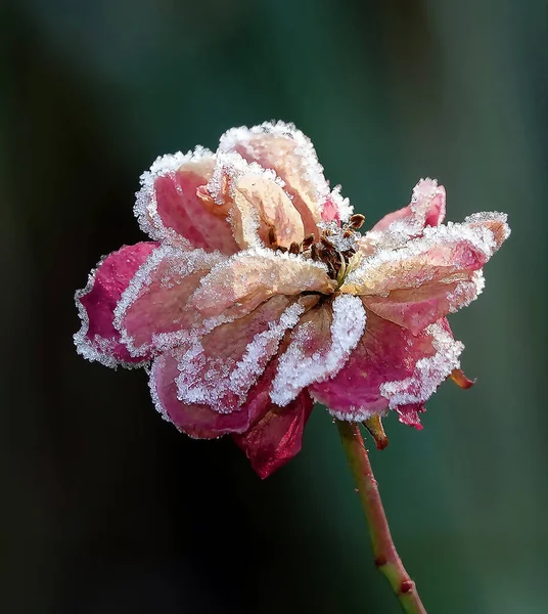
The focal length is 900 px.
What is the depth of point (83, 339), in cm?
13.1
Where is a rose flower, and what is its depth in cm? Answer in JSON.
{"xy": [280, 294], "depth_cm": 12.8}
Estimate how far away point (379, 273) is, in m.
0.12
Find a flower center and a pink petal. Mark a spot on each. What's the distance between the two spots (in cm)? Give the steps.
Flower center: pixel (330, 247), depth ≈ 13.3 cm
Pink petal: pixel (426, 273), depth ≈ 12.2 cm
Difference across the image ≈ 1.3 cm
Depth difference = 13.3 − 12.2 = 1.1 cm
Straight-line distance = √(difference across the image² + depth difference²) = √(1.3² + 1.1²) = 1.7 cm
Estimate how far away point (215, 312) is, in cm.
12.3
